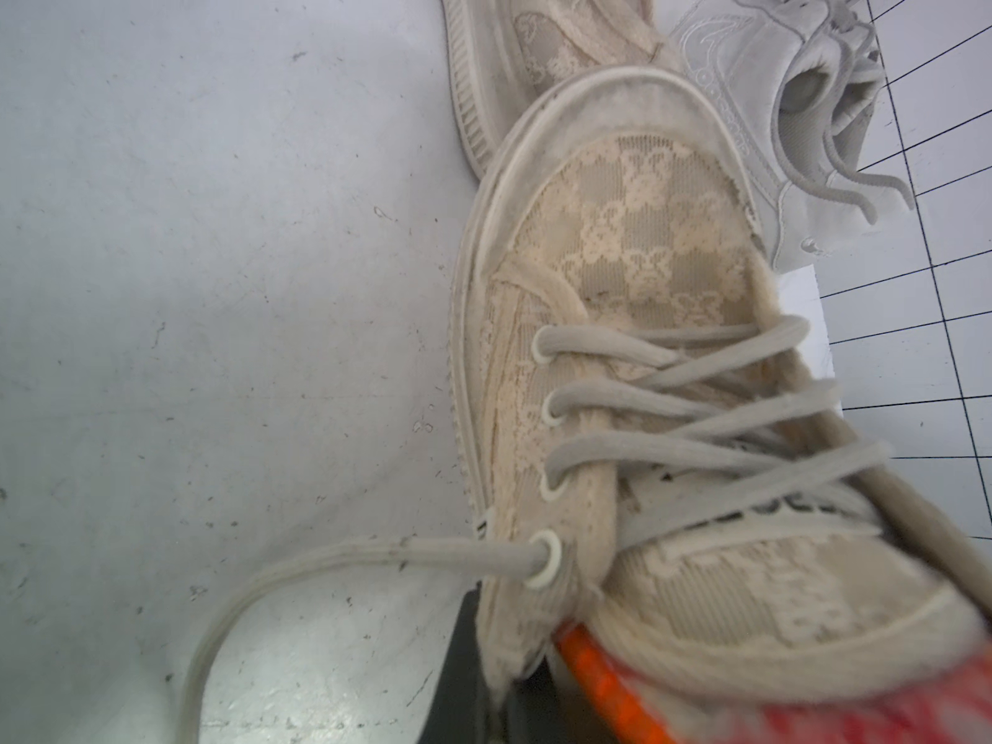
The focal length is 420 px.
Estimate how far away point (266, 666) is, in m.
0.125
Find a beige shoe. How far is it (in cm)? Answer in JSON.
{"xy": [659, 447], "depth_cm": 7.3}
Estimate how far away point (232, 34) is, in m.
0.143
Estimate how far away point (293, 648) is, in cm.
12.9
